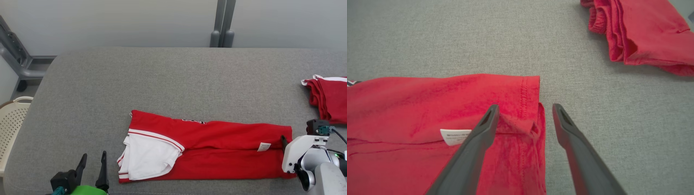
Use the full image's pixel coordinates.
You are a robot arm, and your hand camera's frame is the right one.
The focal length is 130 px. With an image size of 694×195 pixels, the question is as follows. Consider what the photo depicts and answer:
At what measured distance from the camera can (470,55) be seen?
0.186 metres

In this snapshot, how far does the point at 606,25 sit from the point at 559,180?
7.80 inches

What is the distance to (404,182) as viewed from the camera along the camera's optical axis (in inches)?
5.17

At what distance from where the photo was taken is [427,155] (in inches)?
5.38

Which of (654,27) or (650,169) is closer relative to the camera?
(650,169)

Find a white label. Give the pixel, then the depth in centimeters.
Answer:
[455, 135], 11.8 centimeters

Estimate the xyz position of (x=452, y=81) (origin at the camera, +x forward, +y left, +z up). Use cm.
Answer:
(14.8, 7.5, 1.7)

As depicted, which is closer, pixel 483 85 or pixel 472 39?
pixel 483 85

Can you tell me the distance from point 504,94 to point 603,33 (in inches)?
6.41

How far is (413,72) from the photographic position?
177 millimetres

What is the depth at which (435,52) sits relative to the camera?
18.9 cm

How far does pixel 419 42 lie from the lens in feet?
0.645

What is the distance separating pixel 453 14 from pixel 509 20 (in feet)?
0.319

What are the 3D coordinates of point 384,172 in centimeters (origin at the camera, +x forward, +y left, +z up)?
(13.3, 14.3, -8.1)

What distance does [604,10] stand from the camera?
6.47 inches

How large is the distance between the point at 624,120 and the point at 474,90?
7.02 inches

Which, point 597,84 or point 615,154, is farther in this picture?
point 597,84

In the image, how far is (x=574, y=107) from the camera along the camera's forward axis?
16.3 cm
